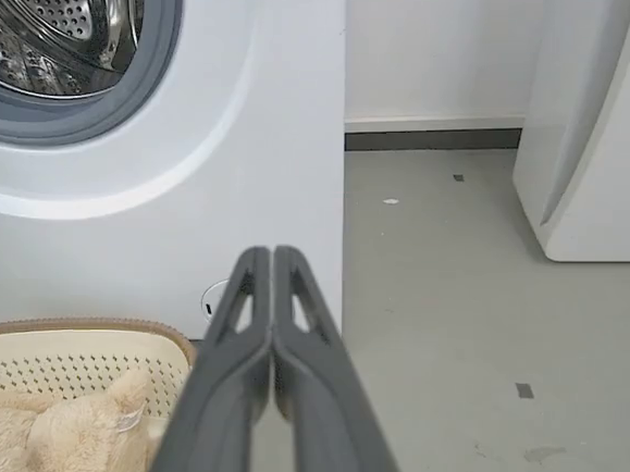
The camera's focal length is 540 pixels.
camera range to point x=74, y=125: 51.1 centimeters
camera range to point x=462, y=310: 77.0 centimeters
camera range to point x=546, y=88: 79.3 centimeters
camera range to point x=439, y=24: 93.1 centimeters
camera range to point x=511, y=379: 68.0 centimeters
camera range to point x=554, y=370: 68.9 centimeters
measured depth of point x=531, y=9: 91.4 centimeters
